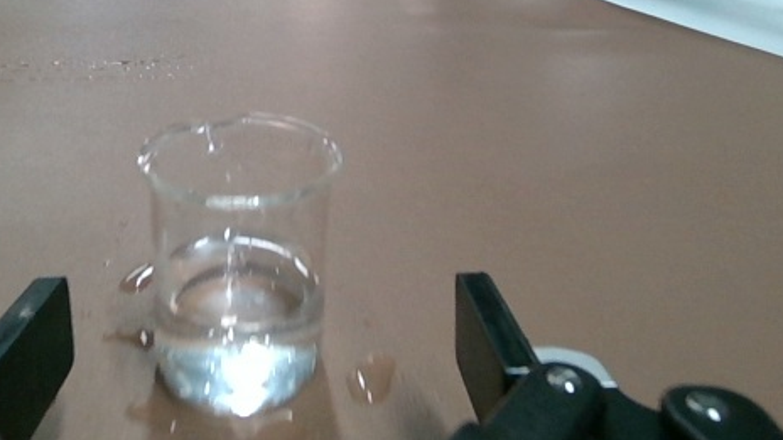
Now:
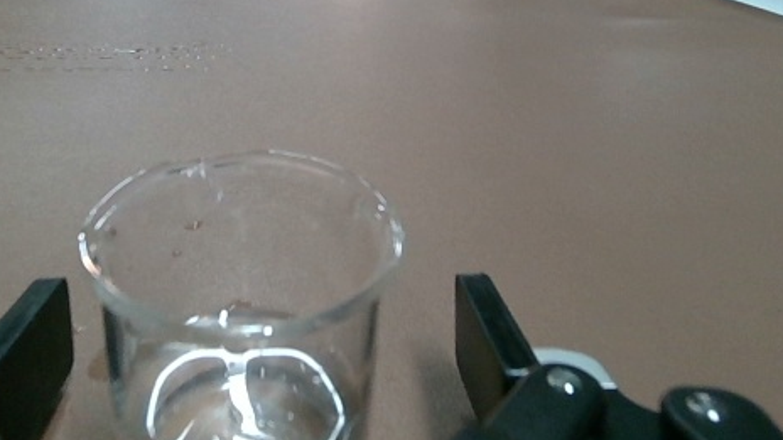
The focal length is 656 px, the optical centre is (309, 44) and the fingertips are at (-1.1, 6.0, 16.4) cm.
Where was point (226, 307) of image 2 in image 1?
[229, 226]
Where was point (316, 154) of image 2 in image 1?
[287, 116]
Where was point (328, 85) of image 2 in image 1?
[294, 88]
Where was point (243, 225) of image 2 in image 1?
[238, 166]
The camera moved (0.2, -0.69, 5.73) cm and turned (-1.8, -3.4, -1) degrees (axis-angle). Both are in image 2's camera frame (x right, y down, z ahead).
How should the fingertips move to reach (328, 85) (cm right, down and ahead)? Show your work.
In image 1: (294, 88)
Lens distortion: small
Without the rotation = (294, 88) rotated by (1.8, 3.4, 1) degrees = (332, 67)
Disparity in y = 67 − 85 = -18 px
Pixels from centre = 67 − 44 = 23 px
Depth = (focal length × move down − pixels from centre × move ahead) ÷ disparity = (656 × (-0.69) − 23 × 5.73) ÷ (-18) = (-452.64 − 131.79) ÷ (-18) = -584.43 ÷ (-18) = 32.5 cm
Right of the camera = (x − centre x) × depth ÷ focal length = (328 − 309) × 32.5 ÷ 656 = 0.9 cm
Down from the camera = (y − centre y) × depth ÷ focal length = (85 − 44) × 32.5 ÷ 656 = 2.0 cm
Offset = (right, down, depth) − fingertips = (0.9, 2.0, 32.5) − (-1.1, 6.0, 16.4) = (2.0, -4.0, 16.1) cm
Between the fingers? no
